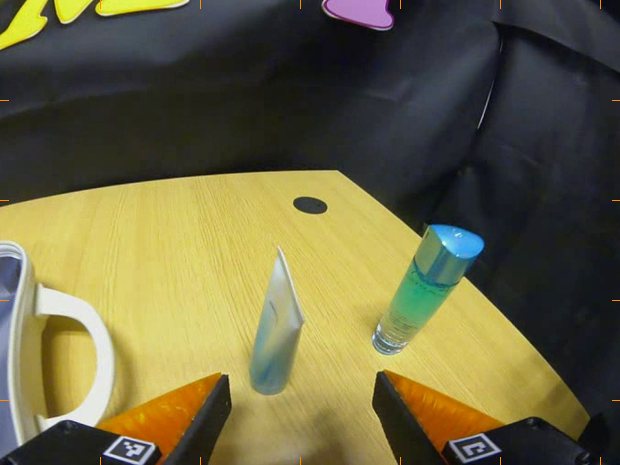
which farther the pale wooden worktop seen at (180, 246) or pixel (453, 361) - The pale wooden worktop seen at (180, 246)
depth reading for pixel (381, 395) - 120 mm
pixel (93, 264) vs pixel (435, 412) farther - Pixel (93, 264)
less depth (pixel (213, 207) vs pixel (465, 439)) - Pixel (465, 439)
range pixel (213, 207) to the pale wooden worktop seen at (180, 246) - 108 mm
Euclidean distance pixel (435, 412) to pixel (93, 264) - 354 mm
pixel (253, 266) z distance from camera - 322 mm
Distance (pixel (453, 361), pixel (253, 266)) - 255 mm
